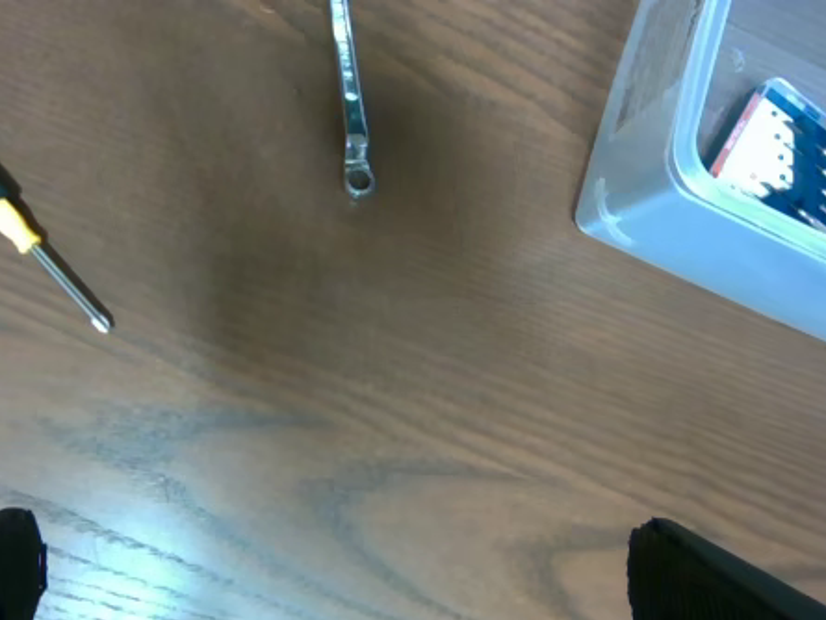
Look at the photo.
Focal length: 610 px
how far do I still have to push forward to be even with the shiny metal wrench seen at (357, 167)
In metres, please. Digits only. 0.233
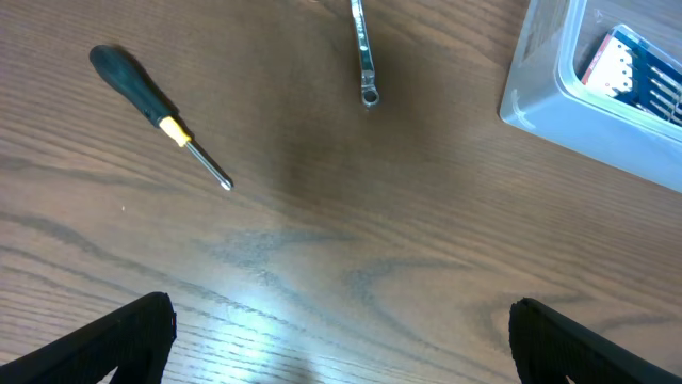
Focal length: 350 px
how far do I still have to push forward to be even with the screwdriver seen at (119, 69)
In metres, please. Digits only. 0.206
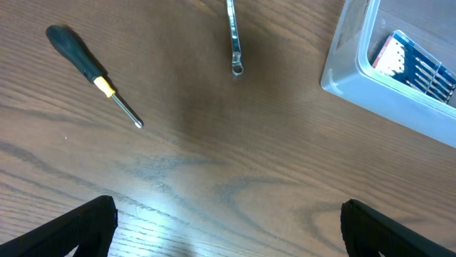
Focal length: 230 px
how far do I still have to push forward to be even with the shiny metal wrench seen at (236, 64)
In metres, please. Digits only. 0.233
